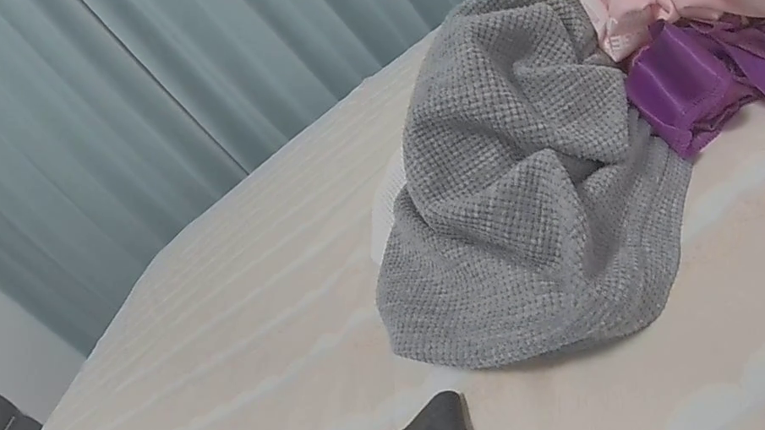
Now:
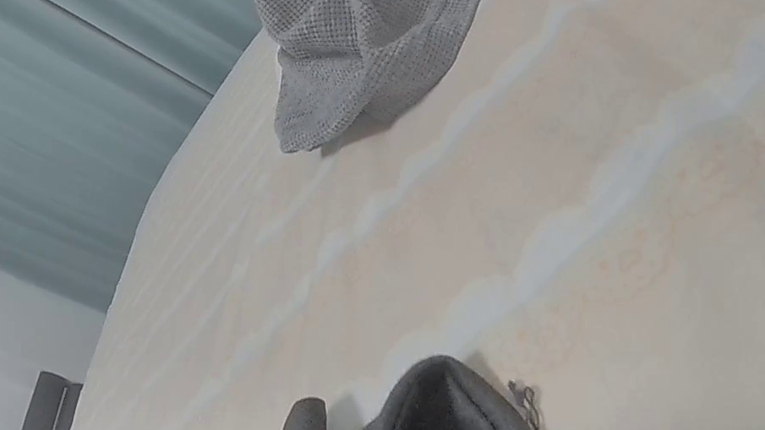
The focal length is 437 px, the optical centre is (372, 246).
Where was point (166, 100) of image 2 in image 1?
[196, 157]
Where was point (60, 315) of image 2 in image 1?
[29, 341]
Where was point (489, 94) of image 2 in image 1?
[738, 396]
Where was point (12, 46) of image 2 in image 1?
[61, 63]
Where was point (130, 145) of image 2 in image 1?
[149, 197]
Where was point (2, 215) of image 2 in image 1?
[1, 225]
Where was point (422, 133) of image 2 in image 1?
[625, 413]
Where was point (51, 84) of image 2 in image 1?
[88, 113]
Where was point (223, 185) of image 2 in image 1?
[262, 311]
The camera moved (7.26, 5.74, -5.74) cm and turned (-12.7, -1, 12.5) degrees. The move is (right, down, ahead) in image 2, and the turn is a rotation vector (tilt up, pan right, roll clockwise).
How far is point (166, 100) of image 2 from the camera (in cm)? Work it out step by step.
Match in image 1: (196, 157)
Lens distortion: too large to triangulate
Estimated depth: about 149.3 cm
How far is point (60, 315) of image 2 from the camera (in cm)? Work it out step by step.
Match in image 1: (29, 341)
Lens distortion: too large to triangulate
Estimated depth: about 220.5 cm
